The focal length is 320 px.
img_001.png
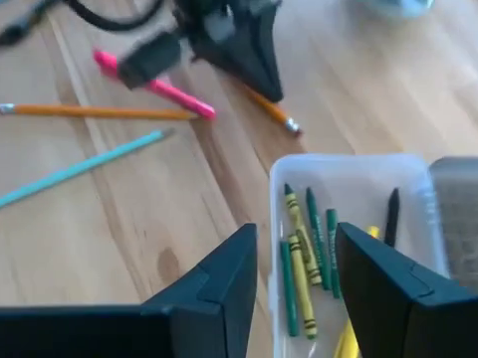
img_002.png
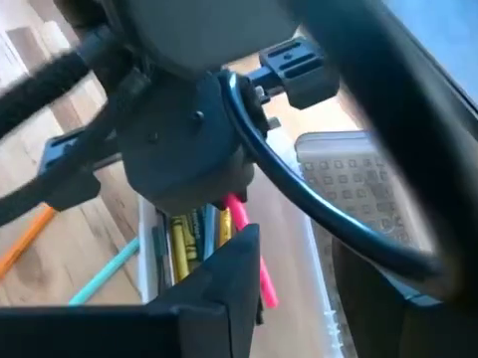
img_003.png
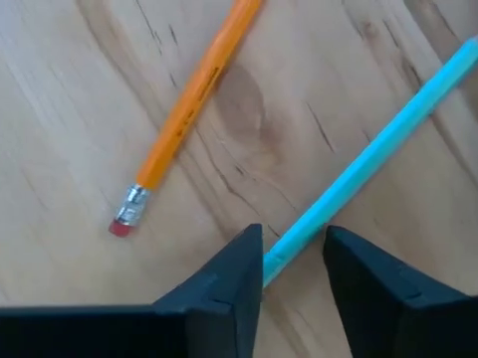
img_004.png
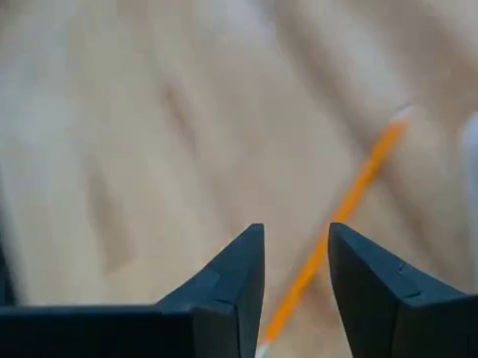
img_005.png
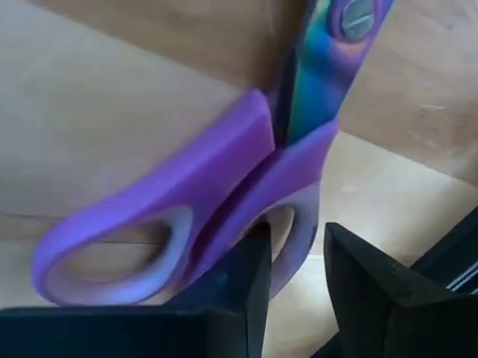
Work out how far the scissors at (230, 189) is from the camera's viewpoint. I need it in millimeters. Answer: 84
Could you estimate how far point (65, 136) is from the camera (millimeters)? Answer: 65
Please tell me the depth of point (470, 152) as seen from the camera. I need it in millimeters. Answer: 118
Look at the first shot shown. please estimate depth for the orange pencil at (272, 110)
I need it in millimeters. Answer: 315
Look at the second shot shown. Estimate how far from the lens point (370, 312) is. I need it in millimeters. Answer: 72
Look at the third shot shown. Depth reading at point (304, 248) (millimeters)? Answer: 101
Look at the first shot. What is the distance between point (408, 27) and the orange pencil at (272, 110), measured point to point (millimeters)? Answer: 196
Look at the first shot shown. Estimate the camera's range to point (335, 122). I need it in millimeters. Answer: 314
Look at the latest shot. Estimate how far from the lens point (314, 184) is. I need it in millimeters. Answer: 92
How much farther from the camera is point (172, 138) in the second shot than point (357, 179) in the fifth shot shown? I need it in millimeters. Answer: 26
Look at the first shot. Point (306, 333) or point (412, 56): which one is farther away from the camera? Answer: point (412, 56)
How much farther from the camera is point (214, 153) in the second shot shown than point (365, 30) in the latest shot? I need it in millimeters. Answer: 62
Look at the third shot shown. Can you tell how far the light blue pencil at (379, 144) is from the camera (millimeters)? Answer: 96
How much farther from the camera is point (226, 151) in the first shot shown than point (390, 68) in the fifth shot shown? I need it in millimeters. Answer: 227
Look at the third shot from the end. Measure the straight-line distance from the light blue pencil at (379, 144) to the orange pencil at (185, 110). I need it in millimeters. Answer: 61
